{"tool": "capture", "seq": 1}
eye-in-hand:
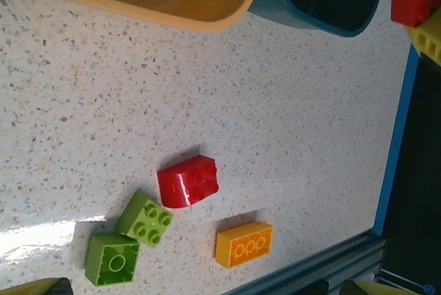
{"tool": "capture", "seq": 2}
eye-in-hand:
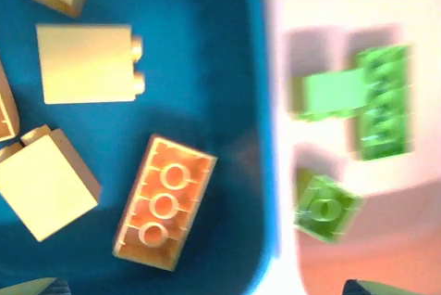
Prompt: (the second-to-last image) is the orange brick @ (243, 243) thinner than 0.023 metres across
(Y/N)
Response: N

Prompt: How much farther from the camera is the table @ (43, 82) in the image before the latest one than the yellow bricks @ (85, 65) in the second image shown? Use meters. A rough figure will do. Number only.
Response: 0.07

